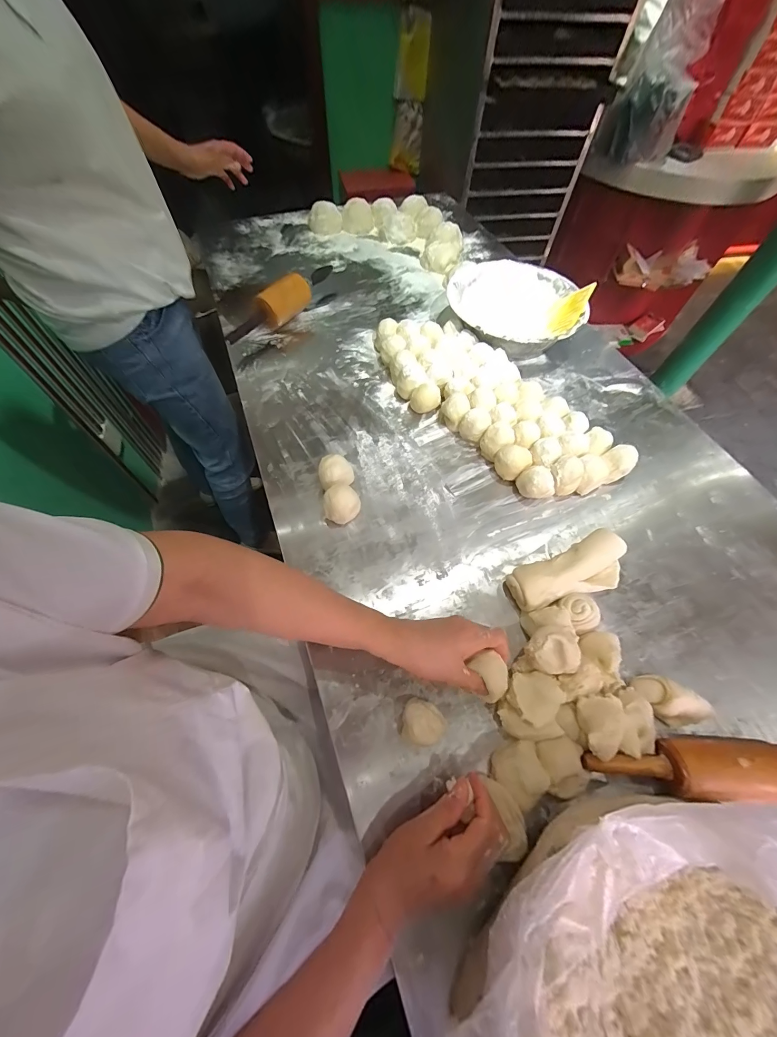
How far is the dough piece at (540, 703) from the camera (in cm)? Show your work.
Opposite edges: (536, 670), (536, 728)
Physical span: about 6.5 cm
Apparent span = 728 - 670 = 58 px
Focal length: about 350 px
Depth = focal length * physical span / apparent span = 350 * 6.5 / 58 = 39.2 cm
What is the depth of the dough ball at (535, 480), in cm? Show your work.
Opposite edges: (515, 482), (554, 482)
Physical span: about 6.2 cm
Apparent span = 554 - 515 = 39 px
Depth = focal length * physical span / apparent span = 350 * 6.2 / 39 = 55.6 cm
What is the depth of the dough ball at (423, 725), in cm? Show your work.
Opposite edges: (422, 699), (422, 747)
Physical span: about 5.4 cm
Apparent span = 747 - 699 = 48 px
Depth = focal length * physical span / apparent span = 350 * 5.4 / 48 = 39.4 cm
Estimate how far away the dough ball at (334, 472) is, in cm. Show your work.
Opposite edges: (317, 473), (354, 473)
Physical span: about 5.8 cm
Apparent span = 354 - 317 = 37 px
Depth = focal length * physical span / apparent span = 350 * 5.8 / 37 = 54.9 cm
